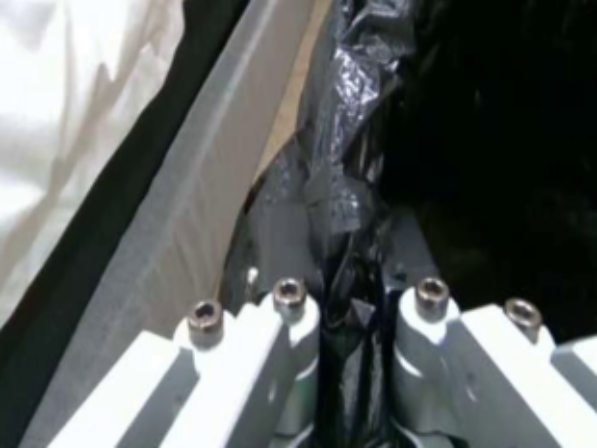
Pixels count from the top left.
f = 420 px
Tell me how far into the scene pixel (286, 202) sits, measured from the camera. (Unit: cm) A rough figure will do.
12 centimetres.
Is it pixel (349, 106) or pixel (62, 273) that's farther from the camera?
Pixel (62, 273).
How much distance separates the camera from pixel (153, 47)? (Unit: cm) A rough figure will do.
40 centimetres.
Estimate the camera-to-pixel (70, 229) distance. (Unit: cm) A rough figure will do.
39 centimetres.
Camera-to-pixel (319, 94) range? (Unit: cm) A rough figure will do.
13 centimetres.
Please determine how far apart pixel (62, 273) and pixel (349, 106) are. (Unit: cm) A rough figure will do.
36 centimetres.
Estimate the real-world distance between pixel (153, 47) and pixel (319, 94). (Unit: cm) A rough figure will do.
32 centimetres.
